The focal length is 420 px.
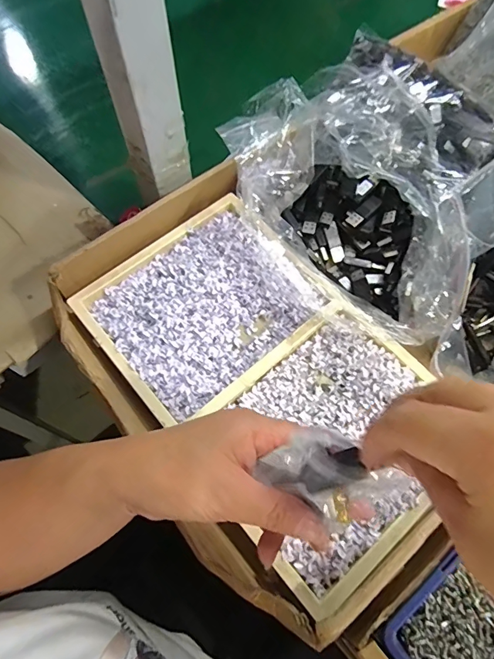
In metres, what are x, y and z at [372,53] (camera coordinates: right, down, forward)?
(0.138, -0.302, 0.461)

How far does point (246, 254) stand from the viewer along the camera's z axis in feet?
1.303

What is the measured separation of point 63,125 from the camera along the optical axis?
540 millimetres

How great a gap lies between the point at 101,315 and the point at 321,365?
8.06 inches

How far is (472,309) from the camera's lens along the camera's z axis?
1.321 ft

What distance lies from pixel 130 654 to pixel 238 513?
0.117m

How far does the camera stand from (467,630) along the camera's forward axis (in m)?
0.267

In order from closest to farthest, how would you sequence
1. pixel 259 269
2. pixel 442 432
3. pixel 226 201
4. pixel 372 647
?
pixel 442 432, pixel 372 647, pixel 259 269, pixel 226 201

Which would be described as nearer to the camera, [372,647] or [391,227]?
[372,647]

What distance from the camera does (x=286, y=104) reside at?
35.4 cm

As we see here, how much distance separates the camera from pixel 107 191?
50.4 cm

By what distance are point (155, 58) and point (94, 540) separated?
12.72 inches

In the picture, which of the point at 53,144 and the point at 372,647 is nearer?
the point at 372,647

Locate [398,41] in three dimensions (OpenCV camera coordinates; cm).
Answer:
(18.1, -34.3, 50.2)

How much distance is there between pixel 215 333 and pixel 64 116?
0.388m

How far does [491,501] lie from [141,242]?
1.179 ft

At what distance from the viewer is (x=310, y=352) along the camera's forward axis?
1.222 ft

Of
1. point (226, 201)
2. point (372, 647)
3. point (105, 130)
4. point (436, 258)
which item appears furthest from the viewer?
point (105, 130)

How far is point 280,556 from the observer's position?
0.296 metres

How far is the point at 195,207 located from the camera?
16.64 inches

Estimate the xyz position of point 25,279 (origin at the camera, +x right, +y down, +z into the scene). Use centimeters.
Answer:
(-22.6, -5.1, 43.0)

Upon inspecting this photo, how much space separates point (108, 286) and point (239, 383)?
15.5 cm

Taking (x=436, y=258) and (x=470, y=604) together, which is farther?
(x=436, y=258)
